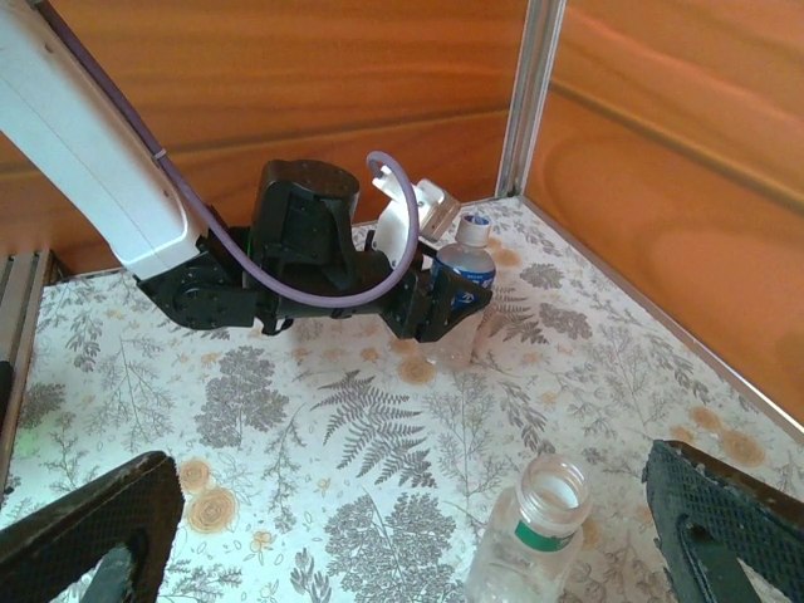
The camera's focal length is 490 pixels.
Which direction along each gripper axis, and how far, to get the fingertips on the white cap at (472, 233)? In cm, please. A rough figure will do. You'd move 6 centimeters right, 7 centimeters down and 37 centimeters forward.
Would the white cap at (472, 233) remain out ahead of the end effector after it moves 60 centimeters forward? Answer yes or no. No
